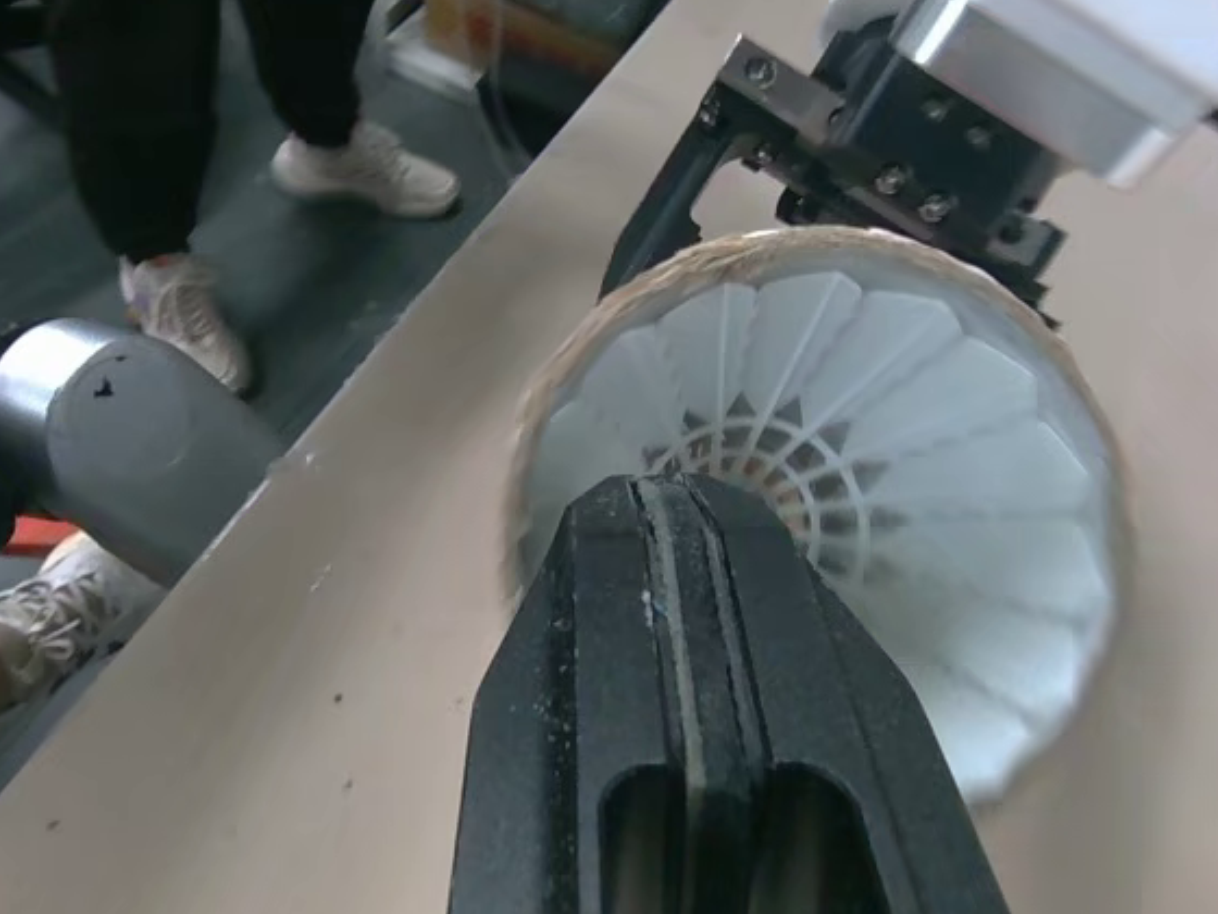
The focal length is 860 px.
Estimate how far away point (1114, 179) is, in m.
0.121
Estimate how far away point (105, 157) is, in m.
0.881
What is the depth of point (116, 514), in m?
0.363
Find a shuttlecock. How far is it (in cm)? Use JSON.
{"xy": [868, 445], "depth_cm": 11.8}
